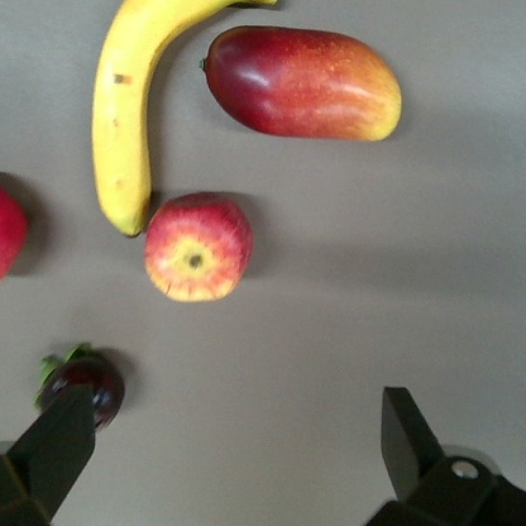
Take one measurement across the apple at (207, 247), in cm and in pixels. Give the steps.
Actual size ≈ 6.7 cm
Edges: (144, 247), (252, 247)
Size in the image = 252 − 144 = 108 px
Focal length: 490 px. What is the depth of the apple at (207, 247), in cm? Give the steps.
Depth = focal length × actual size ÷ size in the image = 490 × 6.7 ÷ 108 = 30.4 cm
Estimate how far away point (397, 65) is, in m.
0.322
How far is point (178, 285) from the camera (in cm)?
30.3
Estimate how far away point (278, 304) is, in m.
0.372
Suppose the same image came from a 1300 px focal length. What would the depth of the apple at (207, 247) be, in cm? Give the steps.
Depth = focal length × actual size ÷ size in the image = 1300 × 6.7 ÷ 108 = 80.6 cm
